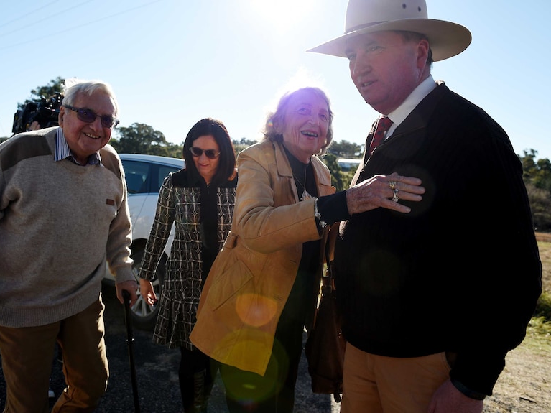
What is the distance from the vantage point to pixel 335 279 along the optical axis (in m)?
1.71

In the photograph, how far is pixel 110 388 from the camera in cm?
284

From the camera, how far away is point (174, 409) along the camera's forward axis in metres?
2.67

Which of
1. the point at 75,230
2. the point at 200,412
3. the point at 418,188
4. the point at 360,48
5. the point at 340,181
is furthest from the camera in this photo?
the point at 340,181

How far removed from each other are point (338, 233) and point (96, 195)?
1414 mm

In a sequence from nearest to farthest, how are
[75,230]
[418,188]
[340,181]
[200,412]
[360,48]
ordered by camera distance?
[418,188] → [360,48] → [75,230] → [200,412] → [340,181]

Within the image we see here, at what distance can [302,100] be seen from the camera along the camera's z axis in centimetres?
200

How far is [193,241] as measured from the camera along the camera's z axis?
8.41 feet

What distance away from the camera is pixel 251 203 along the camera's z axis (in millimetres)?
1656

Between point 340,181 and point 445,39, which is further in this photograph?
point 340,181

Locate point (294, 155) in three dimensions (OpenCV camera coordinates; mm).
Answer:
(104, -285, 2060)

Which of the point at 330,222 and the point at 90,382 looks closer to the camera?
the point at 330,222

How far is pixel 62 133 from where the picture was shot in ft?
6.73

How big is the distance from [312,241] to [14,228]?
1551mm

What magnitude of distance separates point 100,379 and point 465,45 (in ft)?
8.56

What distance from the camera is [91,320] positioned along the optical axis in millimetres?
2159

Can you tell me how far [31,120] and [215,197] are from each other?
2.83m

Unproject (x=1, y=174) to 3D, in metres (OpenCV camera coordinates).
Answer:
(-1.36, -0.16, 1.80)

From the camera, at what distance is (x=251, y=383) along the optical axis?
1.98 m

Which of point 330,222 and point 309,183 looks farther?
point 309,183

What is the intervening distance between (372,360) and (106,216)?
1.66 metres

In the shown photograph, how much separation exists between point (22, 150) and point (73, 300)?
0.86 metres

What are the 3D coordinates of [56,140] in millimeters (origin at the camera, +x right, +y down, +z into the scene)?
(-1222, -368, 2022)
